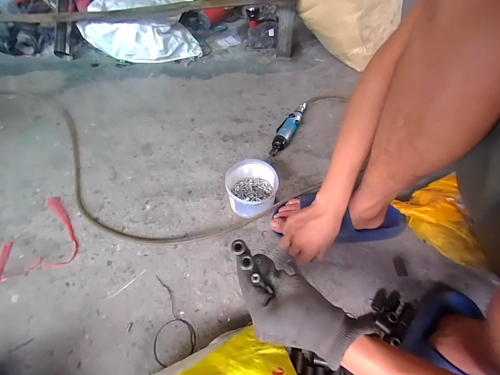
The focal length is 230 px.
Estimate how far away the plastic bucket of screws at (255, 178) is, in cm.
52.9
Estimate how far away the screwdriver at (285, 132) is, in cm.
67.2
